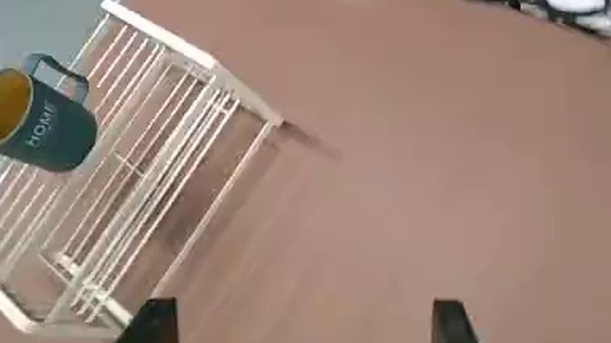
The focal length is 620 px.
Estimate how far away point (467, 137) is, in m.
0.689
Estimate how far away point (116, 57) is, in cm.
88.3
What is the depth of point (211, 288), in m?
0.720
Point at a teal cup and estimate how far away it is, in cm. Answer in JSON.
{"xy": [27, 118], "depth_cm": 56.2}
